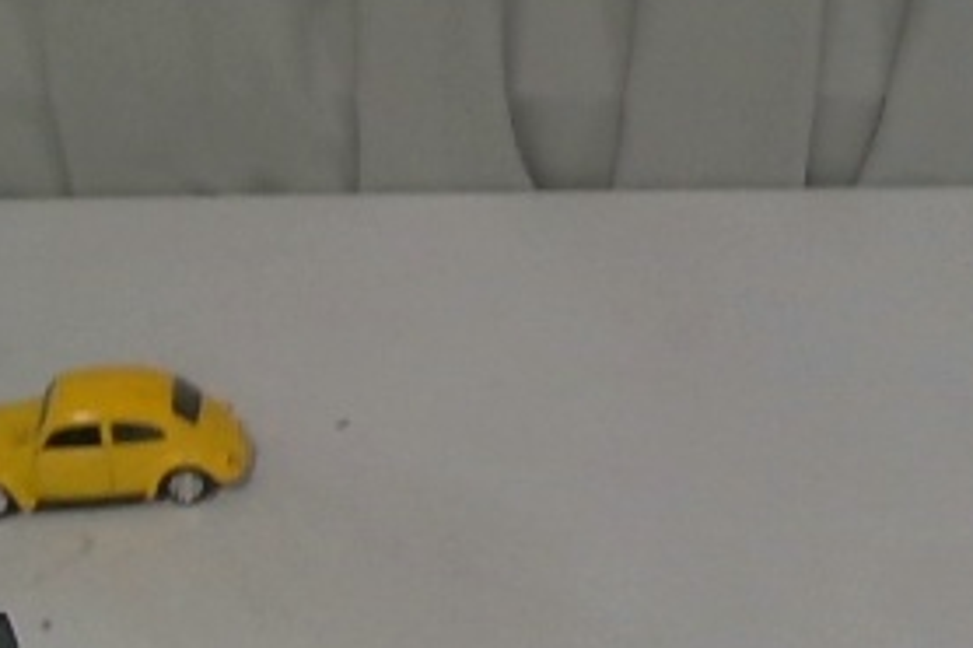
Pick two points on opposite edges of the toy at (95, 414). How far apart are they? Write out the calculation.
Real span ≈ 4.6 cm
Edge pixels: (92, 368), (103, 497)
Span in pixels = √((103 − 92)² + (497 − 368)²) = 129 px
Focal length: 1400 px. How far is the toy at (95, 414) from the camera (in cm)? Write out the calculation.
Depth = focal length × real span ÷ span in pixels = 1400 × 4.6 ÷ 129 = 49.9 cm
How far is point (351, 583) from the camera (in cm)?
48.2
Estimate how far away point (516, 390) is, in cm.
57.8
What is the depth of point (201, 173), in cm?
69.0
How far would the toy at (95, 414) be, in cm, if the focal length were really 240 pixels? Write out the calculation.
Depth = focal length × real span ÷ span in pixels = 240 × 4.6 ÷ 129 = 8.6 cm
